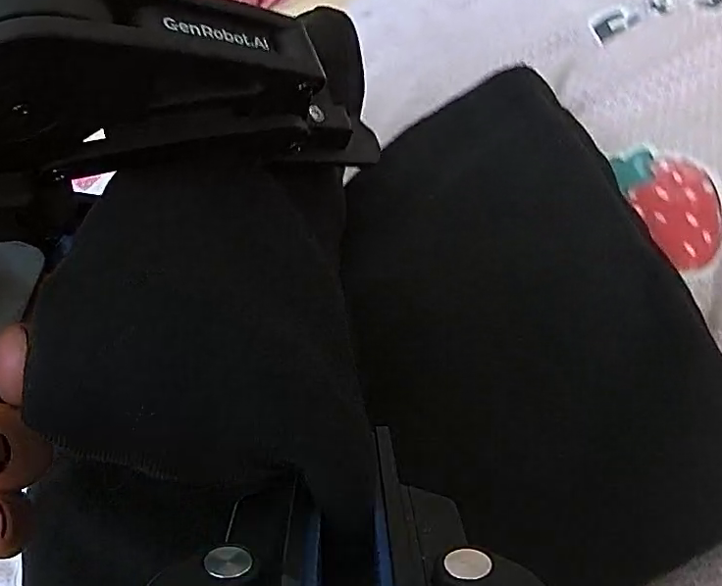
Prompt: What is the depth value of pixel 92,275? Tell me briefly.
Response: Looks like 3 inches.

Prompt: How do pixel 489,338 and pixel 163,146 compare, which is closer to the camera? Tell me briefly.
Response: Pixel 163,146, by the look of it.

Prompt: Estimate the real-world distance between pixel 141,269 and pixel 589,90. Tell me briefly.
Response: That's roughly 9 inches.

